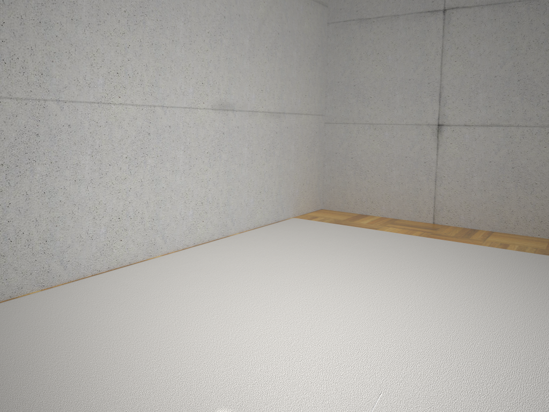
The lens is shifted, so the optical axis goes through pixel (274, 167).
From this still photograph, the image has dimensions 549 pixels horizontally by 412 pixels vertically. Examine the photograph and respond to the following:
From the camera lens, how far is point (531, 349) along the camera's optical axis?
230 centimetres

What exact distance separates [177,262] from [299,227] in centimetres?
164

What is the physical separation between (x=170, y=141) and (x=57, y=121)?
38.3 inches

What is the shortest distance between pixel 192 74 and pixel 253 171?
1242mm

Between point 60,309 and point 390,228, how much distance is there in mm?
3326

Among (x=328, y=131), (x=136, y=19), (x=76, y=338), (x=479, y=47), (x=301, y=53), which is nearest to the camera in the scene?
(x=76, y=338)

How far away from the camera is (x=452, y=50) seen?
503 centimetres

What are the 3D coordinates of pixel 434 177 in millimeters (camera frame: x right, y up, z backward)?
(1762, -102, -5218)

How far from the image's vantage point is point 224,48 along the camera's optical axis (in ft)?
14.0

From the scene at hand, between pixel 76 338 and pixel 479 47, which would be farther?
pixel 479 47

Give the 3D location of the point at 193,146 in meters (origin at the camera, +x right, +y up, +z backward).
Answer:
(-0.69, 0.19, -4.03)

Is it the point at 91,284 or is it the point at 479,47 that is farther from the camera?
the point at 479,47

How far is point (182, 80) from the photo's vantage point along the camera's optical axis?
386 cm

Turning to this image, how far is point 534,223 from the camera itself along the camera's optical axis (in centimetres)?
470

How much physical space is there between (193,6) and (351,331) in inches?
111

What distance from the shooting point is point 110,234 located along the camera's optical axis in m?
3.38

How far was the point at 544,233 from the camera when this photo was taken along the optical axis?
183 inches

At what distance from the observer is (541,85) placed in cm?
459

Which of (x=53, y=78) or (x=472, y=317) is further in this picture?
(x=53, y=78)

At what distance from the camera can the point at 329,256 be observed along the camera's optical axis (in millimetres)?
3875

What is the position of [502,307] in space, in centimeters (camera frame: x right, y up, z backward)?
(137, -83, -284)

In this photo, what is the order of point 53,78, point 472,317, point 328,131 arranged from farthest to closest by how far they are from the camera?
point 328,131 > point 53,78 > point 472,317

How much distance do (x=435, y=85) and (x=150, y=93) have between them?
10.2 ft
